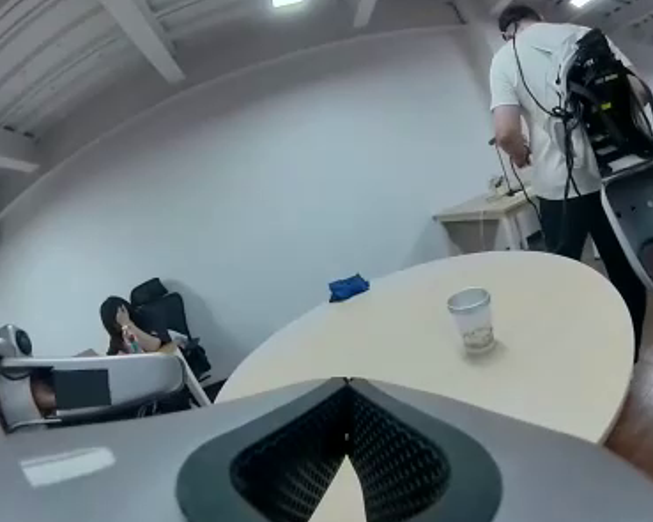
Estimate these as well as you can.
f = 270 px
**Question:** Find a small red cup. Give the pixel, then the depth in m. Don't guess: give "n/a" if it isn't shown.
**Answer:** n/a

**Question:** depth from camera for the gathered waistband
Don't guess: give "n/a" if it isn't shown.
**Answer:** n/a

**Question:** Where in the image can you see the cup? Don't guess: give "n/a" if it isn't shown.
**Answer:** (473, 317)

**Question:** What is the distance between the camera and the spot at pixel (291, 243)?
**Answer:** 2.11 metres.

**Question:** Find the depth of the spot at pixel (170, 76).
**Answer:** 1.73 metres.

